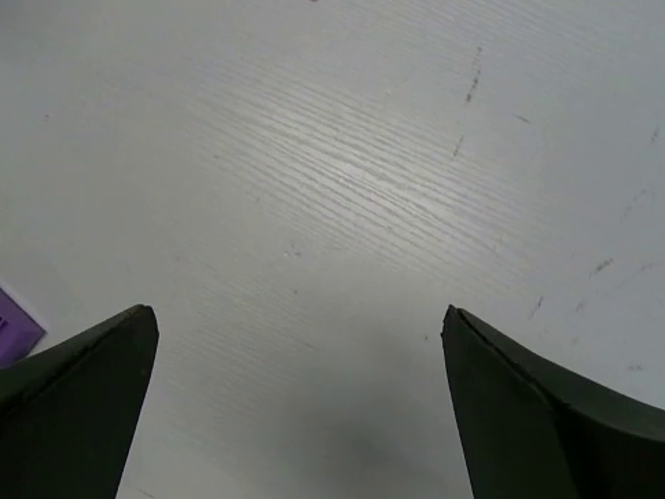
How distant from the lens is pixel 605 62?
31.1 centimetres

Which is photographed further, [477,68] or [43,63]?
[43,63]

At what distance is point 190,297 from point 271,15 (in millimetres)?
181

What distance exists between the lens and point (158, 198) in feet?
1.104

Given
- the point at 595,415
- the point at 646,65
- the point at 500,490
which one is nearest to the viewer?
the point at 595,415

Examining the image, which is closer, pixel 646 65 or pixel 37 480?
pixel 37 480

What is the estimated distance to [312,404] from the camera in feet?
1.061

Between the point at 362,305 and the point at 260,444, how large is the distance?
0.106 m

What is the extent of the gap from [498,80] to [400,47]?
6.1 cm

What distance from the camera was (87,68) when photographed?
343 millimetres

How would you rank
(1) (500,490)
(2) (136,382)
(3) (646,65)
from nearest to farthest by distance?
(1) (500,490) < (2) (136,382) < (3) (646,65)

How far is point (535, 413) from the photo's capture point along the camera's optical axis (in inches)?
3.49

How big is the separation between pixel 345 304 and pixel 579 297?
0.134 m

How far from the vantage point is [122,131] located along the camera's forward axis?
13.38 inches

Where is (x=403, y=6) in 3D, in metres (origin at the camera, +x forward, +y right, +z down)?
(0.324, 0.042, -0.145)

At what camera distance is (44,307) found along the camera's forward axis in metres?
0.343

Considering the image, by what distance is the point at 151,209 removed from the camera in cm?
33.7

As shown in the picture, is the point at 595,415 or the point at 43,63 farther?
the point at 43,63

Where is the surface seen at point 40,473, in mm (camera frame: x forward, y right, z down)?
(88, -49, 38)

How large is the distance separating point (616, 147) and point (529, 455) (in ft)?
0.886

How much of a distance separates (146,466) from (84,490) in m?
0.255

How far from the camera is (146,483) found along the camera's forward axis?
1.092 feet

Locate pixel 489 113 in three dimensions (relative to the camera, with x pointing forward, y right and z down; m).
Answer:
(0.317, 0.092, -0.079)
